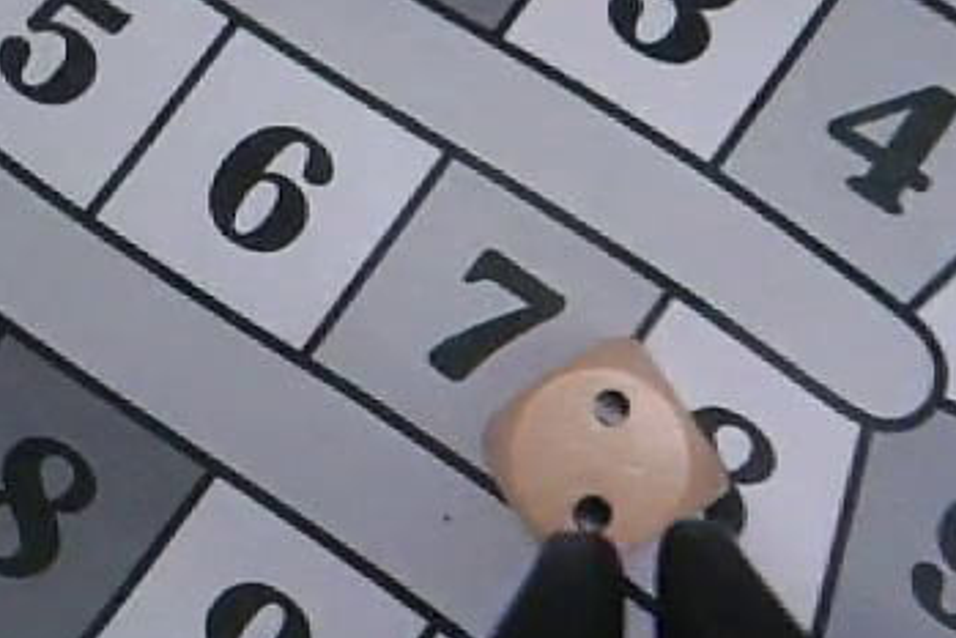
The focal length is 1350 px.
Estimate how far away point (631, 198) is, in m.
0.23
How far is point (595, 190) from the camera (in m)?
0.24
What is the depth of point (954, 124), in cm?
23.1
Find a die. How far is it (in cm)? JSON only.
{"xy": [601, 450], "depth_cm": 19.9}
